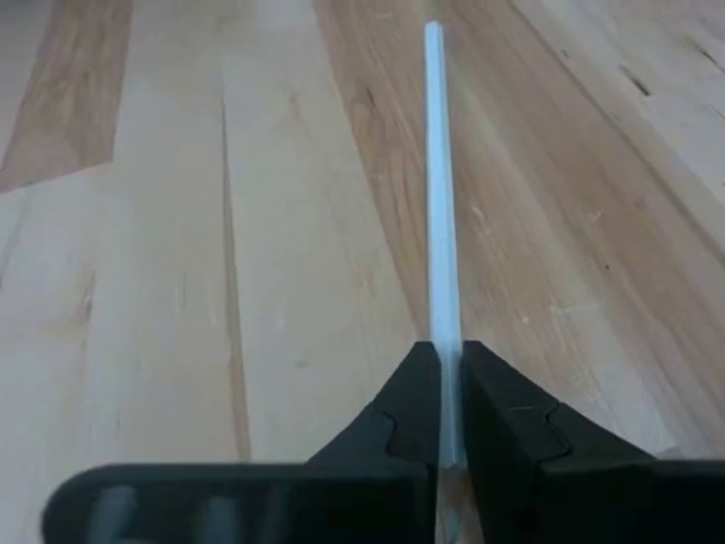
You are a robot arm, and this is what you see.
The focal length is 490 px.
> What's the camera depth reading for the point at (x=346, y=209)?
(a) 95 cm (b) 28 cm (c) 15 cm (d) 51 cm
(c) 15 cm
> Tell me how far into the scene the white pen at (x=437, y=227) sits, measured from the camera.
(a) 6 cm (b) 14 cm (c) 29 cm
(b) 14 cm
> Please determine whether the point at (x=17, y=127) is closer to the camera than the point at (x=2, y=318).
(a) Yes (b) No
(b) No
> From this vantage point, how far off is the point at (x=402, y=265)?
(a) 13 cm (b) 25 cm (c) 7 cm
(a) 13 cm
